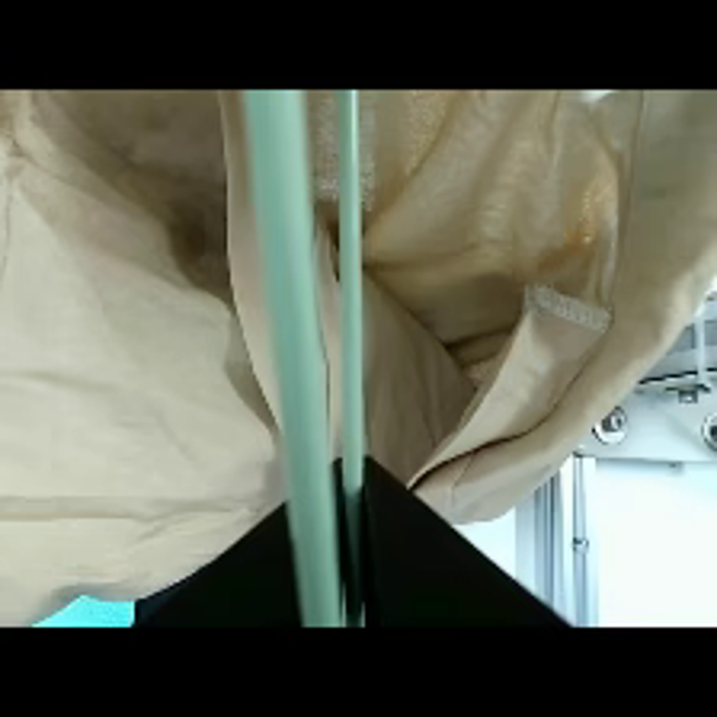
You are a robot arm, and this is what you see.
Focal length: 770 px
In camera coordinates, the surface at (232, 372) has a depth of thirty centimetres.
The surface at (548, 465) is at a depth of thirty-one centimetres.
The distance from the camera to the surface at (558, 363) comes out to thirty centimetres.
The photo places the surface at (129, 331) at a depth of twenty-nine centimetres.
